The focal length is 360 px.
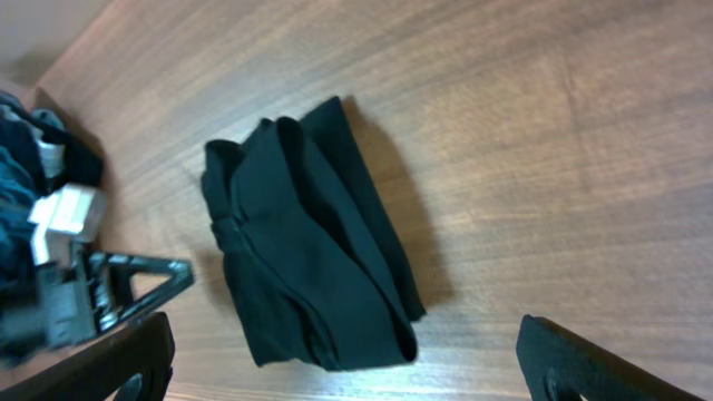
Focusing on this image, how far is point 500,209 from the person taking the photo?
0.249 m

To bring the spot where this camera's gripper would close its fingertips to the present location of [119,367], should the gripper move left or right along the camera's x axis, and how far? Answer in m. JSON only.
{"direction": "left", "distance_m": 0.047}

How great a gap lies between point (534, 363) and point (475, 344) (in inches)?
7.65

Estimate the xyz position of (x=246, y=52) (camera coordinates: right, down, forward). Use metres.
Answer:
(-0.105, -0.145, 0.356)

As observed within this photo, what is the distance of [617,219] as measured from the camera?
8.51 inches

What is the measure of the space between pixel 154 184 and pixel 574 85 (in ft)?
1.479

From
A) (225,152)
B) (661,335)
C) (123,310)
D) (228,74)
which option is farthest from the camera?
(228,74)

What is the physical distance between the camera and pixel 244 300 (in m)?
0.336

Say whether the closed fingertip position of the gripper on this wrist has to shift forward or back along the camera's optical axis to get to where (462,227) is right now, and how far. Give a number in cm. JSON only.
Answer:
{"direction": "forward", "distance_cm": 16.8}

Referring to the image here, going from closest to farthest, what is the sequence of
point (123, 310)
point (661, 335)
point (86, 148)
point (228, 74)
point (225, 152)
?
point (661, 335) → point (123, 310) → point (225, 152) → point (228, 74) → point (86, 148)

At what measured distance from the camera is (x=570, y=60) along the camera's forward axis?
0.222 meters

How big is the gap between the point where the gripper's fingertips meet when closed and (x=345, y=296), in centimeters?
18.9

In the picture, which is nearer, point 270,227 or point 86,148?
point 270,227

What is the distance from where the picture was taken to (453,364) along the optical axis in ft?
0.897

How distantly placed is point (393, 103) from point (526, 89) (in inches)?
3.72

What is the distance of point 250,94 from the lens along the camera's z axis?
35.7 cm

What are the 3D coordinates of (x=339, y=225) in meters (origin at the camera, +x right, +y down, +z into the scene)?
(-0.011, 0.020, 0.285)

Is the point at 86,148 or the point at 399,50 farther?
the point at 86,148

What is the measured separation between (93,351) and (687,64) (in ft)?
0.934

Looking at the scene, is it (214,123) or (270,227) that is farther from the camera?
(214,123)

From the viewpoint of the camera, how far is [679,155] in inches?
7.88

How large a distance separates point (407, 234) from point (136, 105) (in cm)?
39.1

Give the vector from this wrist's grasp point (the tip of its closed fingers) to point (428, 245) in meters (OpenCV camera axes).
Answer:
(0.058, 0.000, 0.182)

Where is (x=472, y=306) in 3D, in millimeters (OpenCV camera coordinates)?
(88, 78, 263)

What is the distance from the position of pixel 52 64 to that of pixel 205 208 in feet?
1.344

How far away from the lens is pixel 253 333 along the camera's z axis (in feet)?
1.104

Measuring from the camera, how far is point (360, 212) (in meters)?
0.282
